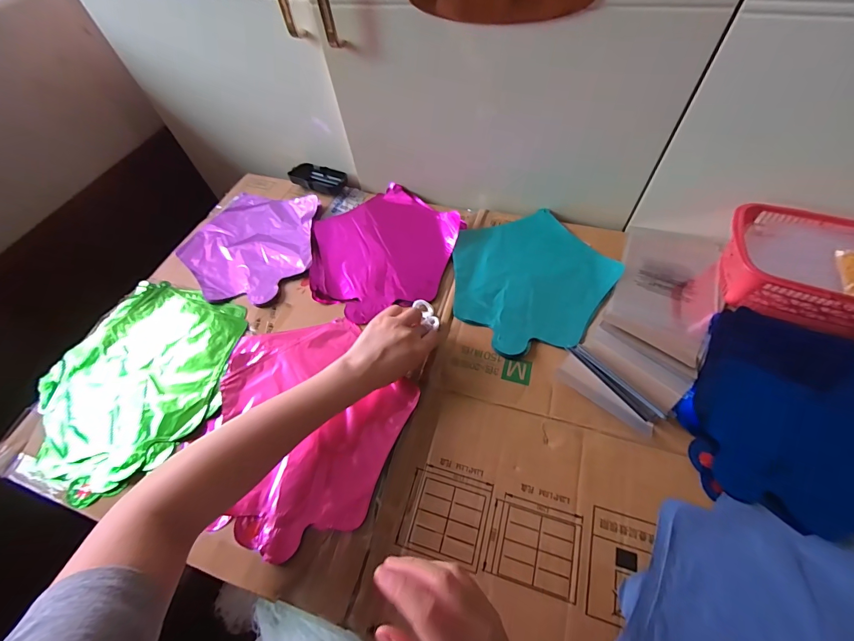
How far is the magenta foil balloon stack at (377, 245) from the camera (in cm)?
56.5
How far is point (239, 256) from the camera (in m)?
0.586
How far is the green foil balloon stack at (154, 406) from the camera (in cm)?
48.1
